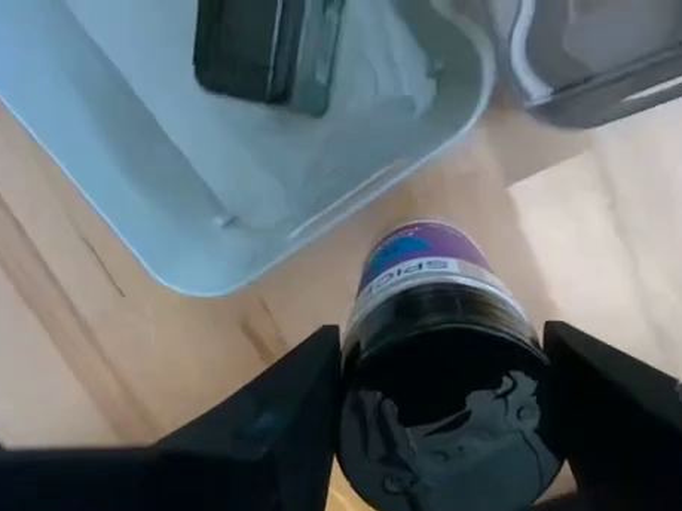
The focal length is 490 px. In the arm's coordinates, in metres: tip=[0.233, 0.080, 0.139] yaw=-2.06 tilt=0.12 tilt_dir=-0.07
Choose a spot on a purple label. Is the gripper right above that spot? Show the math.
Purple label: pixel (425, 238)
Going straight down, the gripper lands at: (437, 349)
Gap right in the image ≈ -0.002 m
Gap up in the image ≈ 0.019 m
Image right, in the arm's axes = (cos(yaw), sin(yaw)) = (cos(-2.06), sin(-2.06)) = (-0.470, -0.883)
Image up, in the arm's axes = (-sin(yaw), cos(yaw)) = (0.883, -0.470)
Move = gap right · image right + gap up · image up = -0.002 · (-0.470, -0.883) + 0.019 · (0.883, -0.470) = (0.018, -0.007) m
New position = tip + move = (0.233, 0.080) + (0.018, -0.007) = (0.251, 0.073) m
Distance to move = √(0.018² + (-0.007)²) = 0.019 m
Lined up (within 0.02 m)? 0.019 < 0.02, so yes
